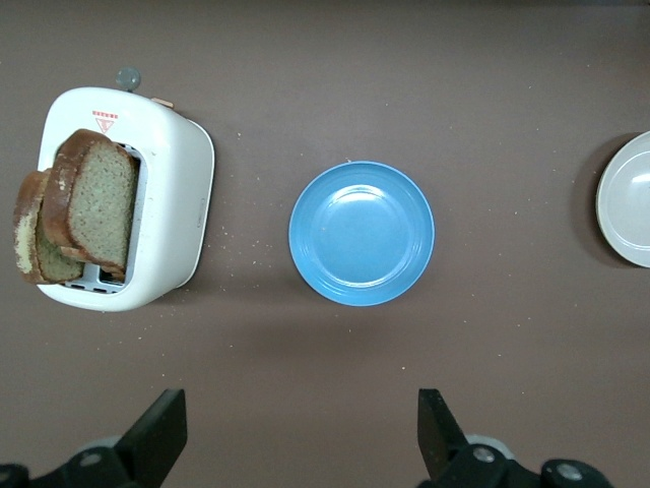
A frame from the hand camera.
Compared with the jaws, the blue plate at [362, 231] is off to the right.
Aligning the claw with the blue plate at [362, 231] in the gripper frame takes 6cm right and 5cm up.
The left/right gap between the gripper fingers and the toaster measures 14cm left.
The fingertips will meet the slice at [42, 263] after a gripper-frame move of 23cm left, 3cm up and 17cm forward.
